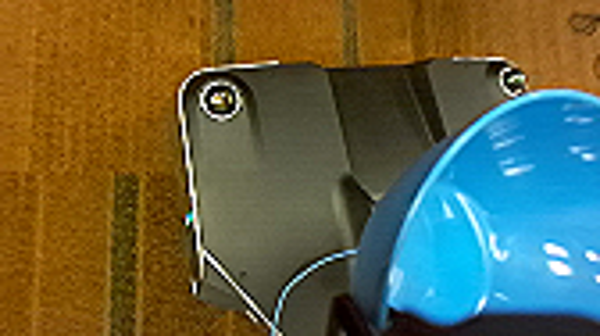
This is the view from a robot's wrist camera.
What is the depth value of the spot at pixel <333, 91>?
0.543 m

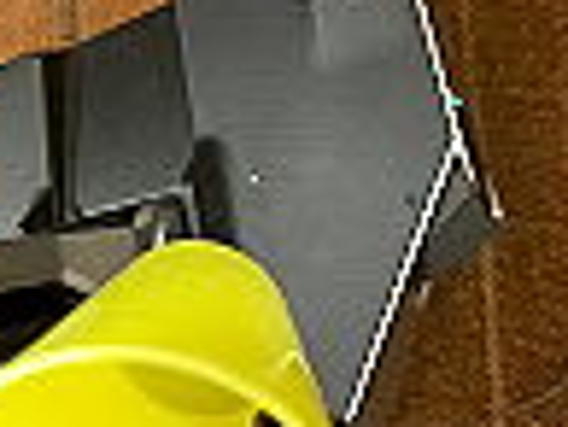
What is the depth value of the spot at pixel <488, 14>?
0.710 m

